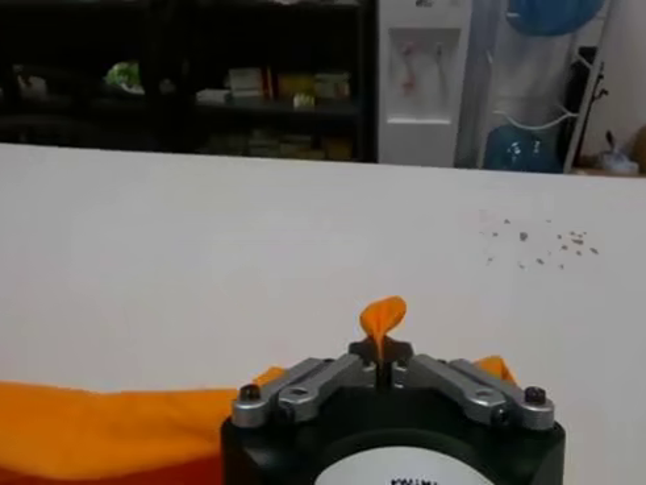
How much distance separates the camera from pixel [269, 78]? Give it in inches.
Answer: 73.5 inches
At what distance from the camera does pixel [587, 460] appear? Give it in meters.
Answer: 0.256 meters
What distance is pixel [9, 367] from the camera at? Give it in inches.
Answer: 14.1 inches
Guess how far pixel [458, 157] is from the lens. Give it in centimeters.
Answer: 185.4 centimeters
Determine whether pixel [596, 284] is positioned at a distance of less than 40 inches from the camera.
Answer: yes
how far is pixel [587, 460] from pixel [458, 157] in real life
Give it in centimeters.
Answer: 173.2 centimeters
